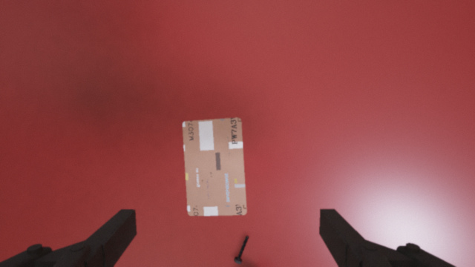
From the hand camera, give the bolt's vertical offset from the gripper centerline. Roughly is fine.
Around 8 centimeters down, I think.
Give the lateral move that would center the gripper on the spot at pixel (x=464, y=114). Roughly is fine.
About 18 centimeters right, I think.
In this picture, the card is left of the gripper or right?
Left, judging by the image.
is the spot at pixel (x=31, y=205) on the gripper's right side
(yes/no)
No
